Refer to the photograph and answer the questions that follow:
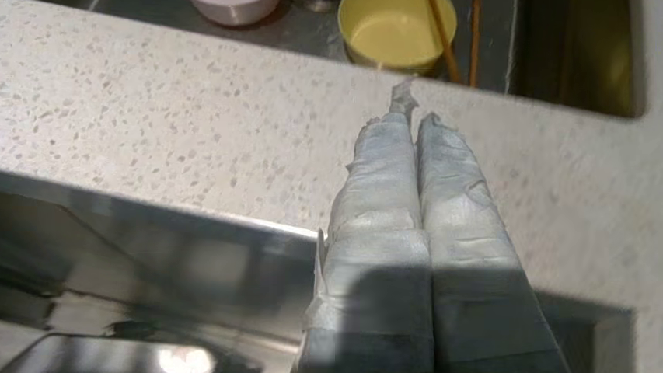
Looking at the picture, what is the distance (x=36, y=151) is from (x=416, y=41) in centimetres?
38.9

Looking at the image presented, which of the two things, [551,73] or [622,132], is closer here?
[622,132]

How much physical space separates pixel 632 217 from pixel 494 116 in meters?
0.081

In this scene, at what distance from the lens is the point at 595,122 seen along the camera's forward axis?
0.249m

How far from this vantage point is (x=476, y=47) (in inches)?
20.95

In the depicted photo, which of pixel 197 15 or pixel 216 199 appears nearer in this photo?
pixel 216 199

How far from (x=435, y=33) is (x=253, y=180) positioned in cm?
35.4

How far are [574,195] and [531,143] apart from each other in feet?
0.108

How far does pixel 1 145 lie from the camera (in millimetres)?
247

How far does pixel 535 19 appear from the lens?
507mm

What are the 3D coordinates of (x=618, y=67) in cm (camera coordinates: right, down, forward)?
(17.4, -7.2, 28.9)

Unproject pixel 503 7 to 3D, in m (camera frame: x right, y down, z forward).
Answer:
(0.198, -0.207, 0.558)

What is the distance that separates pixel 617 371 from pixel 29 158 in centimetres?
28.6

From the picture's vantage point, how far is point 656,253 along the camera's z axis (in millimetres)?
221

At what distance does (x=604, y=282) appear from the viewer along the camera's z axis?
21.7 centimetres

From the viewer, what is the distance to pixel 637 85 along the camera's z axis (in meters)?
0.262

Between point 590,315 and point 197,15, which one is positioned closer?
point 590,315

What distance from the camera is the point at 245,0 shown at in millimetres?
558

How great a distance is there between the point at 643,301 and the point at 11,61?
0.328 m

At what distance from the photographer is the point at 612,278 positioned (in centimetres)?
21.7

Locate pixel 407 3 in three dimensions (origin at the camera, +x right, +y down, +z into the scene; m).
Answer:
(0.082, -0.198, 0.529)
